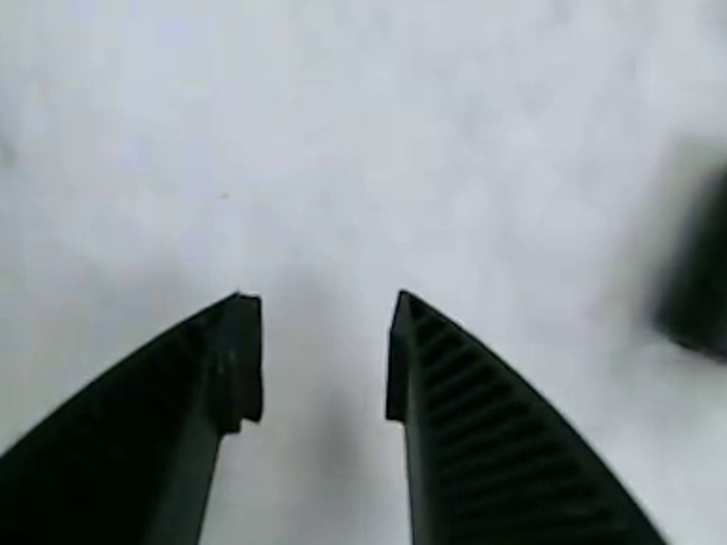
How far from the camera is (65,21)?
0.534ft

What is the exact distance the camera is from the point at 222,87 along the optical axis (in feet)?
0.510

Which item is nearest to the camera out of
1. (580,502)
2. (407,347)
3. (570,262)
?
(580,502)

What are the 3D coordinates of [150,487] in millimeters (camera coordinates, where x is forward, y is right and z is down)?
(92, -23, 23)

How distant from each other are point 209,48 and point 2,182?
0.048 meters

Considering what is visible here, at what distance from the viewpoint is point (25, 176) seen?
0.528 feet

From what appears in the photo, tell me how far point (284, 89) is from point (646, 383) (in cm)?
7.8

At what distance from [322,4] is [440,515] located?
98 mm

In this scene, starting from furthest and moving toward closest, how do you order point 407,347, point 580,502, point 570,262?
point 570,262, point 407,347, point 580,502

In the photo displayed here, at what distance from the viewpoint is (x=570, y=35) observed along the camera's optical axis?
0.145m

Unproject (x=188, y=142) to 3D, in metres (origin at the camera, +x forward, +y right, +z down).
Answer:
(0.156, -0.033, -0.024)

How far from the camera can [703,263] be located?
0.127 meters

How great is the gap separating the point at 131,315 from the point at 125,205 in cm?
2.1

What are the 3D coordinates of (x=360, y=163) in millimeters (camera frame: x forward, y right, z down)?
(150, 0, -19)

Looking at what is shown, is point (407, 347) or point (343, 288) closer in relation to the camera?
point (407, 347)

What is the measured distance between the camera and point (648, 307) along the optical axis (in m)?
0.140

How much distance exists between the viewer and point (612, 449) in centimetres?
13.9

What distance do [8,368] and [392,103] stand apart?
8.6 cm

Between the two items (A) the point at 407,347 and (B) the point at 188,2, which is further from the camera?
(B) the point at 188,2

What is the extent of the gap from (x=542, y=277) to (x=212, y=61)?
71 millimetres

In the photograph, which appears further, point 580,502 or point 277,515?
point 277,515

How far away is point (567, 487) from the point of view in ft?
0.310

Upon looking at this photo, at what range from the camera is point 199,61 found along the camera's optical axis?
0.157 meters
